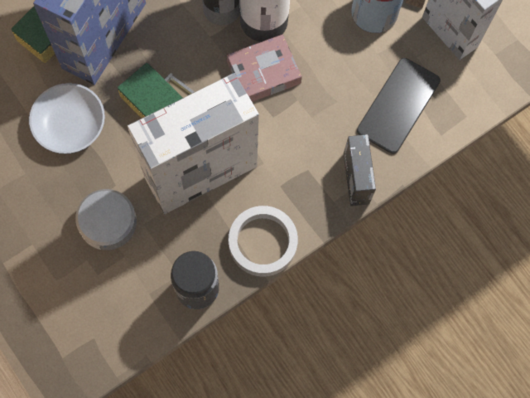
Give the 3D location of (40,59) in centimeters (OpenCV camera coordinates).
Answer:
(-34.8, -21.6, 146.4)

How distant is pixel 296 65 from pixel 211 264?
36.1cm

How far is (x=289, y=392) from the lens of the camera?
1.980m

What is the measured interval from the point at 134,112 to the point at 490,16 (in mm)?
550

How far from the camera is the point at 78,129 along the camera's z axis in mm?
1432

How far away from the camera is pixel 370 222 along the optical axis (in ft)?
6.861

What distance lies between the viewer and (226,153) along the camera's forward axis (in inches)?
51.06

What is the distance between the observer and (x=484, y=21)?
1.379m

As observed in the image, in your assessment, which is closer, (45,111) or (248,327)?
(45,111)

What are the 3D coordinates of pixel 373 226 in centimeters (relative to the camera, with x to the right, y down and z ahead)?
(23.9, 6.1, 208.8)

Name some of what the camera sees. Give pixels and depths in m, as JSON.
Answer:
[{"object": "bowl", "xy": [66, 118], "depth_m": 1.437}]

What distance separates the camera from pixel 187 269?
126.4 centimetres

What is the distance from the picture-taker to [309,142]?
4.716 ft

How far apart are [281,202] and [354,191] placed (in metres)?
0.122

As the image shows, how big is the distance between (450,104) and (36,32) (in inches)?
25.35

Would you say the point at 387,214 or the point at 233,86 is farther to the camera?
the point at 387,214

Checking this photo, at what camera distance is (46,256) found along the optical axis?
1.378 m

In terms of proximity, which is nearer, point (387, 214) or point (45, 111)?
point (45, 111)
